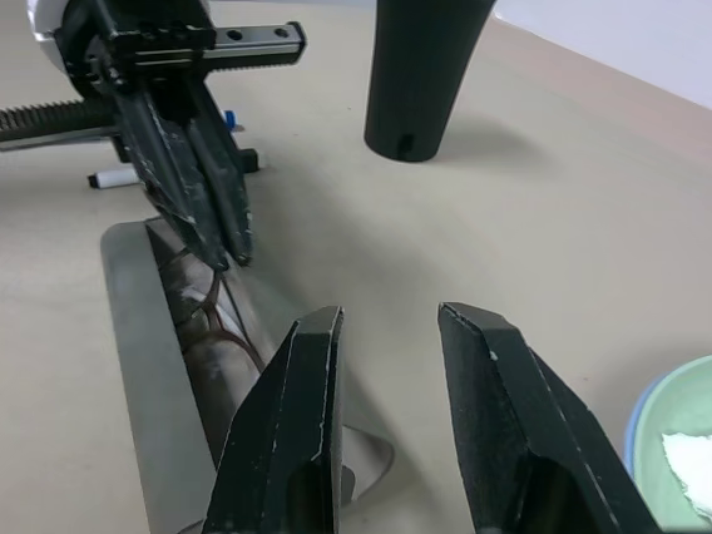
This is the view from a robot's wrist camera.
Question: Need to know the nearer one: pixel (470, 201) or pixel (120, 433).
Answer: pixel (120, 433)

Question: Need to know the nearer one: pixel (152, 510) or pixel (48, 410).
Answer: pixel (152, 510)

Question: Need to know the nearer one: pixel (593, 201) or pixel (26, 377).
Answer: pixel (26, 377)

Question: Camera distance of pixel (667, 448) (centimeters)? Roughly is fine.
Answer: 17

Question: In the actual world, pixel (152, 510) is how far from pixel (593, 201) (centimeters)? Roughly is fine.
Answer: 33

